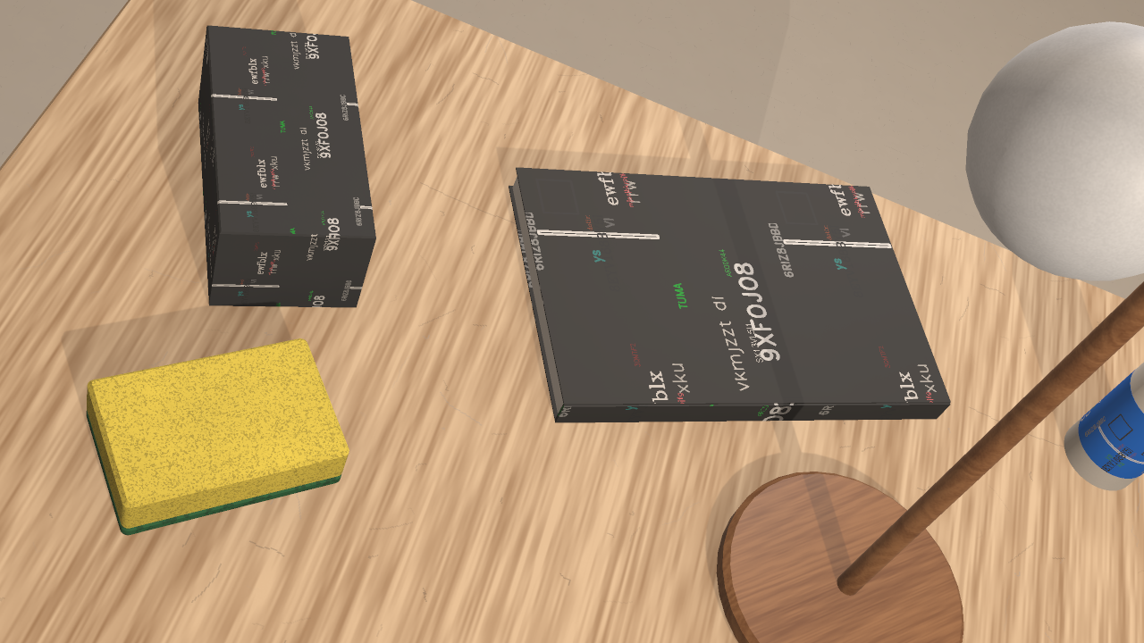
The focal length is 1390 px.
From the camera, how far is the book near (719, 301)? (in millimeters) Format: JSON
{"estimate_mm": 783}

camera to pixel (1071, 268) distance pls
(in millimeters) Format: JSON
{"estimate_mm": 354}

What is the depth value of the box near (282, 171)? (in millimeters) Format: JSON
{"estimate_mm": 689}

